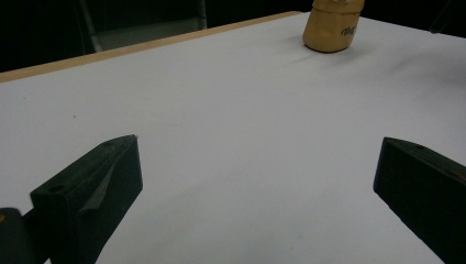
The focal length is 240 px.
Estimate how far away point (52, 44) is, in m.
1.382
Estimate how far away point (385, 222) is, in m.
0.157
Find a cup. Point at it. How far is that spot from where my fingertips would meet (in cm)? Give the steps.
Where the fingertips would meet: pixel (253, 148), depth ≈ 11.4 cm
Cup: pixel (332, 25), depth ≈ 35.7 cm
Forward = object depth − fingertip depth = 35.7 − 11.4 = 24.3 cm
Right of the fingertips ≈ 13.9 cm
Down from the fingertips ≈ -16.8 cm
Total distance = √(forward² + right² + down²) = √(24.3² + 13.9² + (-16.8)²) = 32.6 cm
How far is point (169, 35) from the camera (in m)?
1.713
